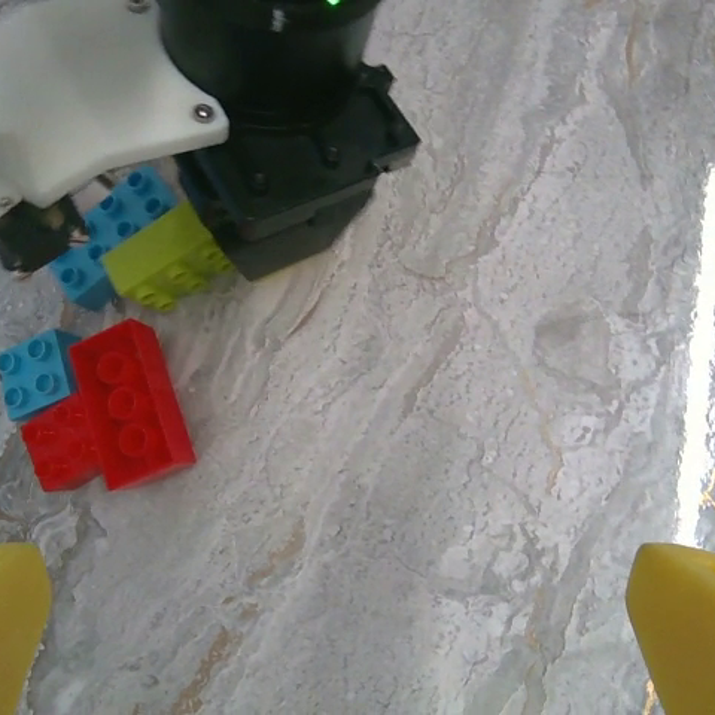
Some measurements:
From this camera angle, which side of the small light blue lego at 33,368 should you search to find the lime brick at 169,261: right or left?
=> right
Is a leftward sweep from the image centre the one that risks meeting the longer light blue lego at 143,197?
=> yes
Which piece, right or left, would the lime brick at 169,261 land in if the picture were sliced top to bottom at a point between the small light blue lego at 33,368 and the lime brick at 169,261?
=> right
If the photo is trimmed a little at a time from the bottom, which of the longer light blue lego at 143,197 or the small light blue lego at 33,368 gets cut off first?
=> the small light blue lego
